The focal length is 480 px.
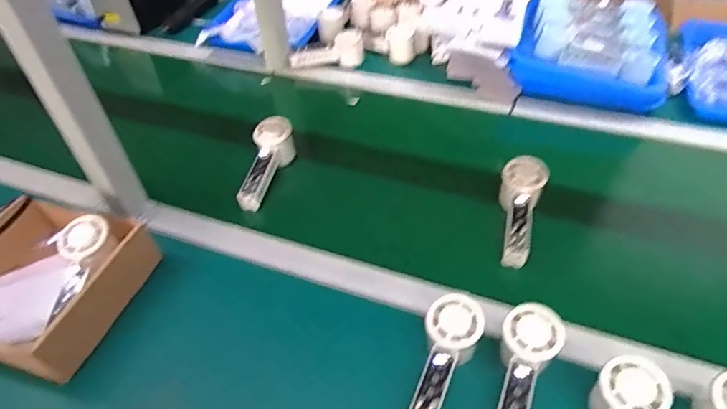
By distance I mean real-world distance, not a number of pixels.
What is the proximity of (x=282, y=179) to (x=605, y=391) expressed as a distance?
1.803 feet

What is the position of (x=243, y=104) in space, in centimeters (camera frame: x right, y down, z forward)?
(-25.5, -21.2, 100.8)

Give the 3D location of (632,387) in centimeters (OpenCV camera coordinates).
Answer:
(24.4, 16.5, 43.1)

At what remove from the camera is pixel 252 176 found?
0.70 meters

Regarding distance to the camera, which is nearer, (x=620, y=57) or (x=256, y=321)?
(x=256, y=321)

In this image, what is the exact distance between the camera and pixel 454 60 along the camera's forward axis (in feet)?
2.99

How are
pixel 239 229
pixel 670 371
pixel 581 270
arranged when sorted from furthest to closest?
pixel 581 270 → pixel 239 229 → pixel 670 371

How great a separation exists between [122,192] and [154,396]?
55.9 centimetres

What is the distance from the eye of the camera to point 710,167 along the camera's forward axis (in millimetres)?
717

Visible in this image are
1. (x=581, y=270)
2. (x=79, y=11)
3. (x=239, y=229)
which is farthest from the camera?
(x=79, y=11)

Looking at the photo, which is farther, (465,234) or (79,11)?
(79,11)

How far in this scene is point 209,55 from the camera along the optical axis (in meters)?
1.02

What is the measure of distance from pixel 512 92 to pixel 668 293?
0.41 metres

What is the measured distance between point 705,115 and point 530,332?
0.59 meters

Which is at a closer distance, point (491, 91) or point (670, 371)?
point (670, 371)

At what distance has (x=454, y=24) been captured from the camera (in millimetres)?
901

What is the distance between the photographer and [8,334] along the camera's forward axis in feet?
1.80

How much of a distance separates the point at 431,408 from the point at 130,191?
2.584 ft

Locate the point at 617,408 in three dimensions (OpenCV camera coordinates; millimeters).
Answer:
(227, 183, 425)

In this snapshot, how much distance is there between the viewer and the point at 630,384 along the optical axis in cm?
43.2

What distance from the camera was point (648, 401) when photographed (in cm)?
42.1

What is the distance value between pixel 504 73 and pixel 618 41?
206 mm

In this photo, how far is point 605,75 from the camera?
2.619ft
